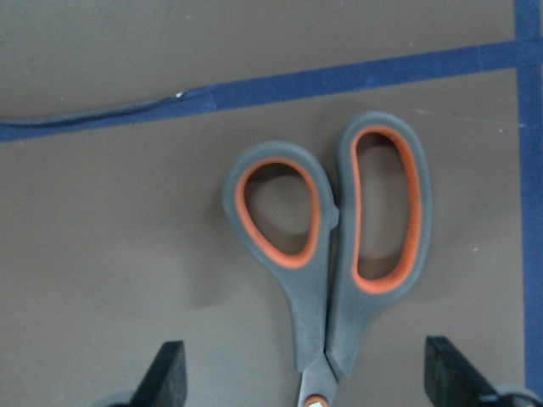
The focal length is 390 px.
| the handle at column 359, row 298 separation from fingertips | 30 mm |
